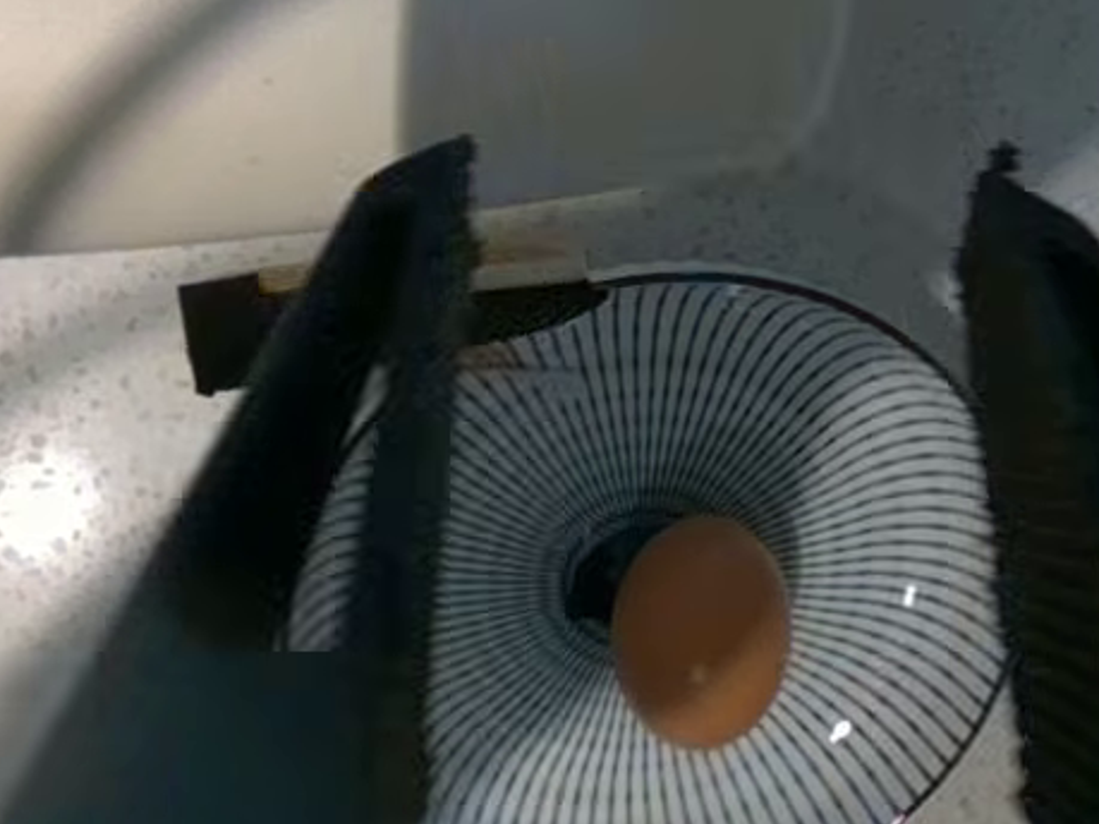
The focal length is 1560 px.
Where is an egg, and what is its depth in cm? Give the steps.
Location: (697, 633)
Endpoints: (701, 516), (701, 748)
Size in the image = 748 - 516 = 232 px
Real size: about 5.3 cm
Distance from the camera = focal length * real size / size in the image = 1560 * 5.3 / 232 = 35.6 cm
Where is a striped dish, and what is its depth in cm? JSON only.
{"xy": [470, 770], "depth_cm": 37.8}
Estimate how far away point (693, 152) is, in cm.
18.1
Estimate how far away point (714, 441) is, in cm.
35.7
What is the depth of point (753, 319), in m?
0.34
